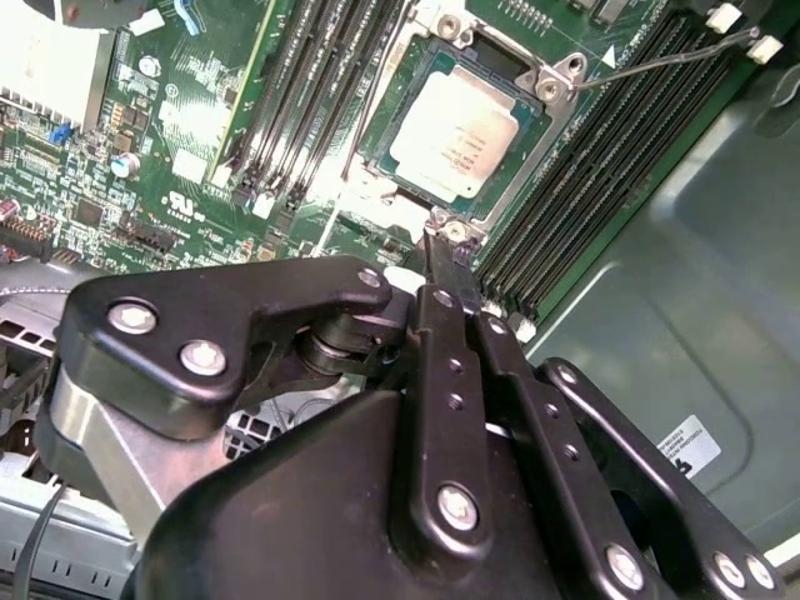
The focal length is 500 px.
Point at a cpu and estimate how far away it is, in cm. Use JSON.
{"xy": [456, 131], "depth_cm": 20.0}
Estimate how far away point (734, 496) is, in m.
0.13
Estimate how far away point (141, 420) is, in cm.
6.7
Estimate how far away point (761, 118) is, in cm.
18.9
